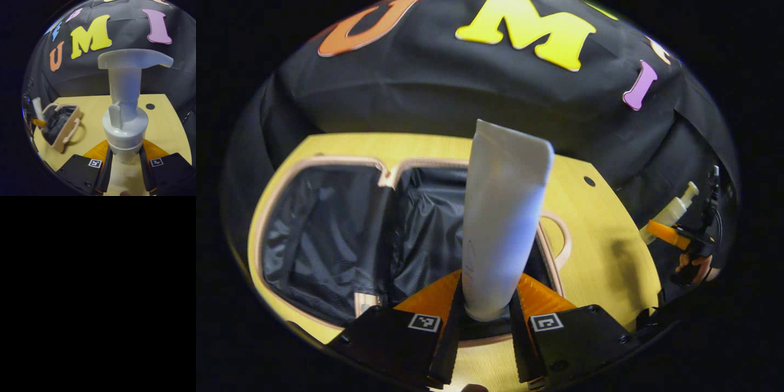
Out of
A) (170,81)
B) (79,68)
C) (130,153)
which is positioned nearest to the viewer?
(130,153)

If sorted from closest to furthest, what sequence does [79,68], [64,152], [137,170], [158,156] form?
[158,156] < [137,170] < [64,152] < [79,68]

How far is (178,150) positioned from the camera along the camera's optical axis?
17.4 cm

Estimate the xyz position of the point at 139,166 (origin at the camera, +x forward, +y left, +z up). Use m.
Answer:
(0.194, -0.121, -0.272)

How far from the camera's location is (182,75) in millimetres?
415

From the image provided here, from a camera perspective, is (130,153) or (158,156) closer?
(158,156)

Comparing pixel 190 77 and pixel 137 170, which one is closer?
pixel 137 170

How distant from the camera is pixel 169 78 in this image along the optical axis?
1.569ft

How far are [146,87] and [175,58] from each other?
0.353m

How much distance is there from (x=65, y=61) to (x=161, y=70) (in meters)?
0.756

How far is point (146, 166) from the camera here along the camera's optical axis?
0.054 meters

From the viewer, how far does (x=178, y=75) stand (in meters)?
0.435

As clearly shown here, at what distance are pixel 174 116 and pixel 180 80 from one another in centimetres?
35.8

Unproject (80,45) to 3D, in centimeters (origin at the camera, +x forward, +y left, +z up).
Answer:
(57.5, 16.6, 45.1)

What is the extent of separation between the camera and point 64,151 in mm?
338

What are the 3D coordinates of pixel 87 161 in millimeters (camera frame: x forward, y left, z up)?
(72, 18, -74)

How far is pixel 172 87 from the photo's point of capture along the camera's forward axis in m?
0.502

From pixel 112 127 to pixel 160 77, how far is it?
63.0cm

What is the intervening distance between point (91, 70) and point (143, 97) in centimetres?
45.6

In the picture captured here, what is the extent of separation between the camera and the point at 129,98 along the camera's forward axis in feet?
0.206

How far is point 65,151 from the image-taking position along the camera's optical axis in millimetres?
341

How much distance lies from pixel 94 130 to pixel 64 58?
0.680 metres

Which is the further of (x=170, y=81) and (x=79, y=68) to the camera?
(x=79, y=68)
